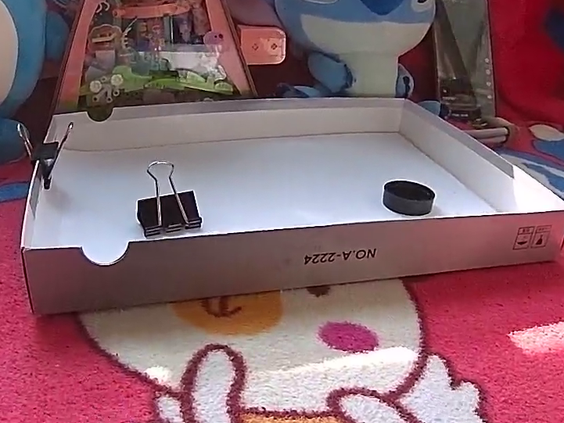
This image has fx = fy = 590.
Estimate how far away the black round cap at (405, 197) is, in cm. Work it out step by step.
Physical span ≈ 3.4 cm
Endpoints: (381, 194), (433, 202)
Span in pixels = sqrt((433 - 381)^2 + (202 - 194)^2) = 53 px
Depth = focal length * physical span / span in pixels = 590 * 3.4 / 53 = 37.8 cm
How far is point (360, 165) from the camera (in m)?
0.431
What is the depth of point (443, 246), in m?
0.299
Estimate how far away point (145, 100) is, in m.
0.449
